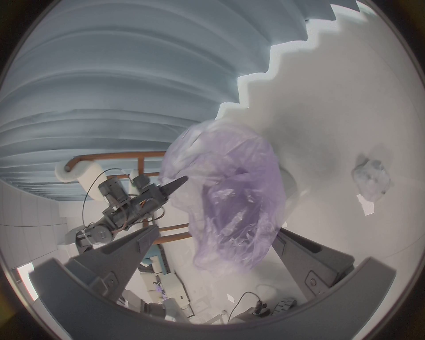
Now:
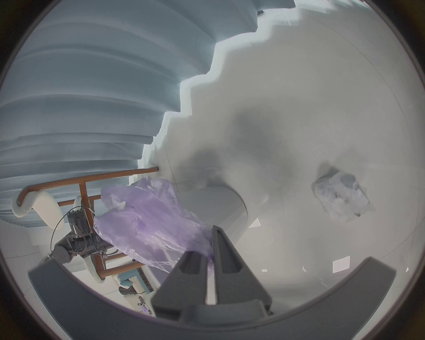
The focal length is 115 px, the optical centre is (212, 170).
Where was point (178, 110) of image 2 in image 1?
[238, 101]
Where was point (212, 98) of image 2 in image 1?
[270, 94]
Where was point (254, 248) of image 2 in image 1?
[295, 226]
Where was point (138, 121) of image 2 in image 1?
[198, 108]
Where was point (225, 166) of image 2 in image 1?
[279, 151]
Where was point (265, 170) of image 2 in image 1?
[314, 156]
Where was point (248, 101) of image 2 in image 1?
[302, 100]
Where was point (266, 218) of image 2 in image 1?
[311, 198]
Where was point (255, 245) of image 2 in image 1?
[297, 223]
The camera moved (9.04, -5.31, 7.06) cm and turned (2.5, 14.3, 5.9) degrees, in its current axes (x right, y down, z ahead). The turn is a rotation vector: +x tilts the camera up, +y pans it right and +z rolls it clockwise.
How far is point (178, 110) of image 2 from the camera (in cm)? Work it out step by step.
Match in image 1: (238, 101)
Lens distortion: too large to triangulate
Estimated depth ≈ 40.1 cm
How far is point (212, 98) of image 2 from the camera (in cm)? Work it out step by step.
Match in image 1: (270, 94)
Lens distortion: too large to triangulate
Estimated depth ≈ 32.0 cm
